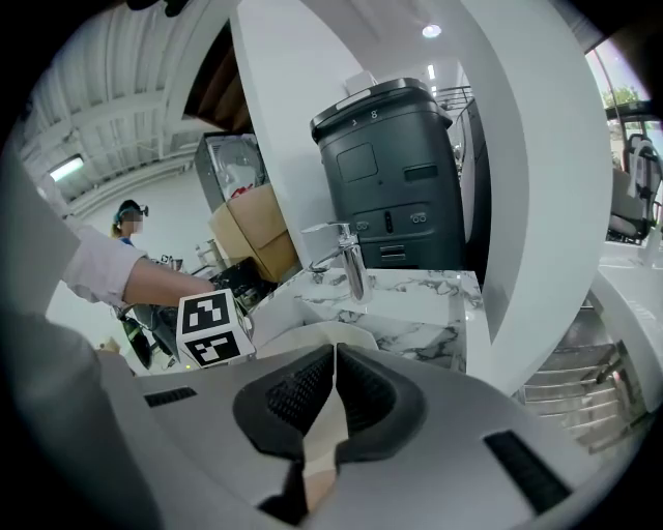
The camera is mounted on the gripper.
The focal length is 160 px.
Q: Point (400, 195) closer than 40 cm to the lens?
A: no
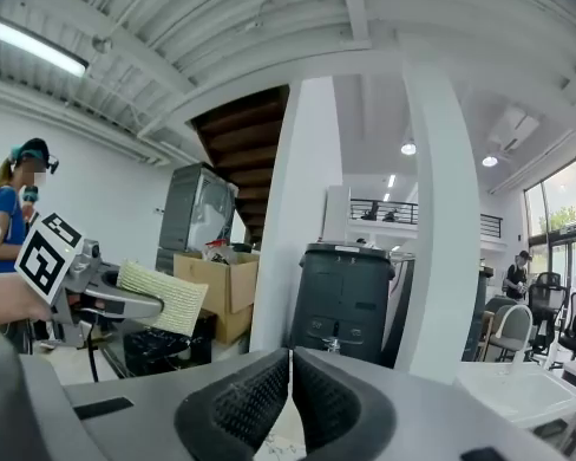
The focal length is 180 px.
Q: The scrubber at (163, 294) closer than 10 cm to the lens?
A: no
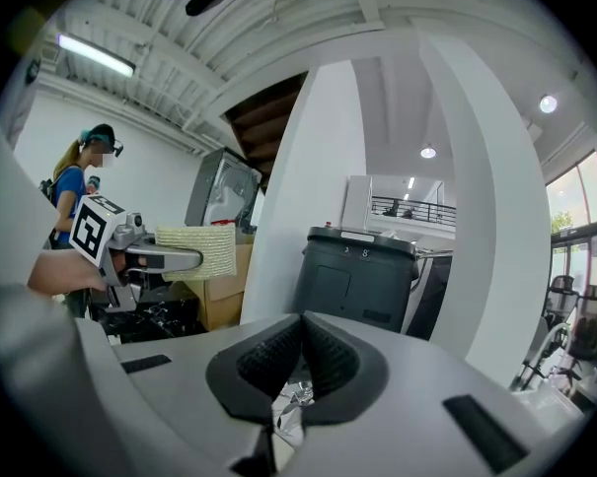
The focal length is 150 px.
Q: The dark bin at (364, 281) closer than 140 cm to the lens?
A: yes
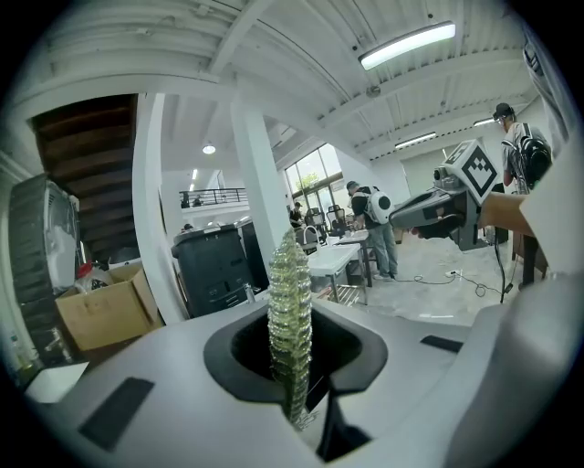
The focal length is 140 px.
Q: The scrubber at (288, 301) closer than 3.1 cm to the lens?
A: no
